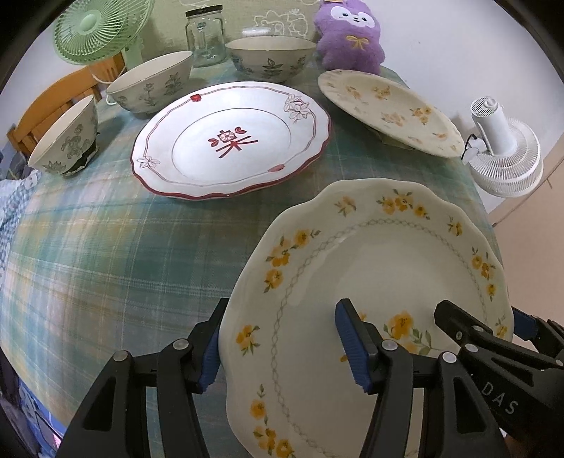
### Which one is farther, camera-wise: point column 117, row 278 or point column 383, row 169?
point column 383, row 169

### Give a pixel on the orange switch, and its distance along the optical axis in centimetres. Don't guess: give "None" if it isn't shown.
None

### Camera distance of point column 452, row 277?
12.9 cm

